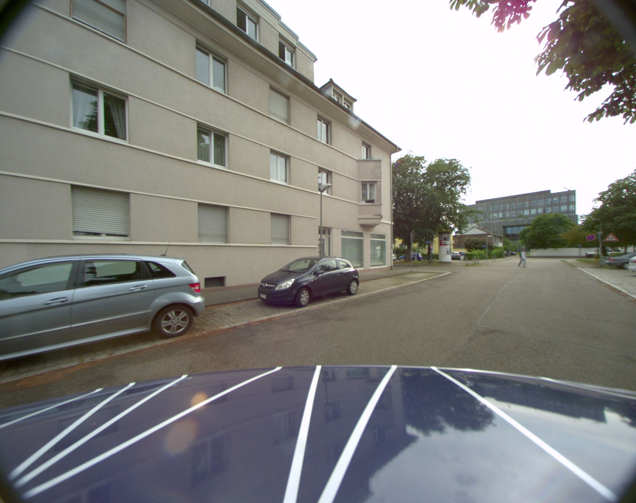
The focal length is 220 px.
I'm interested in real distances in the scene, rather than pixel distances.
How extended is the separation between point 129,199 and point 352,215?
11269mm

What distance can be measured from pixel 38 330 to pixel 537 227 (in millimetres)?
74077

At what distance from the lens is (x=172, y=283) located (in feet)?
14.1

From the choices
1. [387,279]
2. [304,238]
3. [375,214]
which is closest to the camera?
[304,238]

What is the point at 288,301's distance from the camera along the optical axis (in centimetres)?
627

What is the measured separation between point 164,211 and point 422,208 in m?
24.5

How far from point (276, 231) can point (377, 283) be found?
19.3 ft

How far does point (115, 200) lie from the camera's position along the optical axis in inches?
263

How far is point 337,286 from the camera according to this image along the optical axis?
7639mm

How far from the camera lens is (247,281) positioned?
9.55 meters

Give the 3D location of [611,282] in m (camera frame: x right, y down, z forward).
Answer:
(16.14, 1.59, 12.36)

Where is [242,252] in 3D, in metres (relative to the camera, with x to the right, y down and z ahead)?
(-3.23, -0.07, 9.38)

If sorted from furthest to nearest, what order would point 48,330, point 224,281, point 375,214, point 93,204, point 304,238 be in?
point 375,214 → point 304,238 → point 224,281 → point 93,204 → point 48,330

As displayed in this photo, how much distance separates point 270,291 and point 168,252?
403 cm

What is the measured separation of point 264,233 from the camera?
10.1 meters

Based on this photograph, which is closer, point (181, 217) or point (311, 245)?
point (181, 217)

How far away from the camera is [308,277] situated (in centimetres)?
677

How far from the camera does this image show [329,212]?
1325 centimetres

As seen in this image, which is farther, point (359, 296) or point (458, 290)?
point (458, 290)

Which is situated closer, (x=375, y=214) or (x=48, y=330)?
(x=48, y=330)

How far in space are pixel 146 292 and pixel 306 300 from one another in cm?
391

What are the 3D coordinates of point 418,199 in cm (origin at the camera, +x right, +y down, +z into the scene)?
(1115, -612, 2499)

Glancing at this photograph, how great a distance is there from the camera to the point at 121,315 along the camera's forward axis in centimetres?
367
